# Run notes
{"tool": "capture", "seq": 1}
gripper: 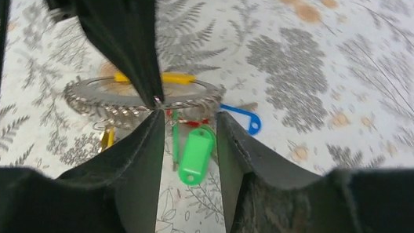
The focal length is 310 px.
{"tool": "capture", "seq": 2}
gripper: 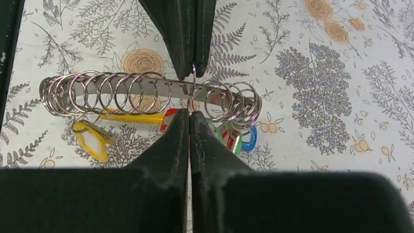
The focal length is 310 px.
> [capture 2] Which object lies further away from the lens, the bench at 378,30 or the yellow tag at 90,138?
The bench sits farther back.
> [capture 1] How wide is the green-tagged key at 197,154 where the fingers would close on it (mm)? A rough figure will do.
Just about 21mm.
